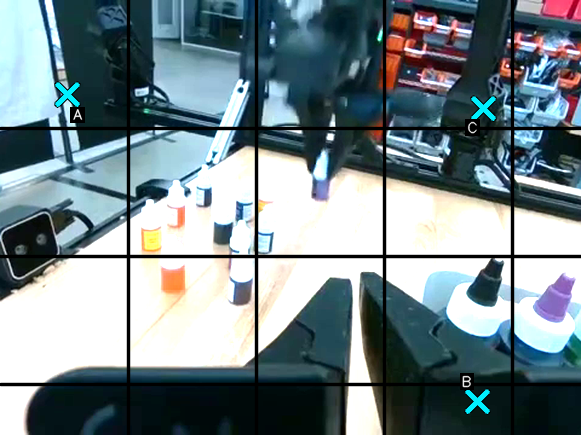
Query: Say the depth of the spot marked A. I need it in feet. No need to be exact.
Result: 8
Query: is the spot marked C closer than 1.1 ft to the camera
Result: nope
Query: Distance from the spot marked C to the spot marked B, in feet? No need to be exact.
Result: 2
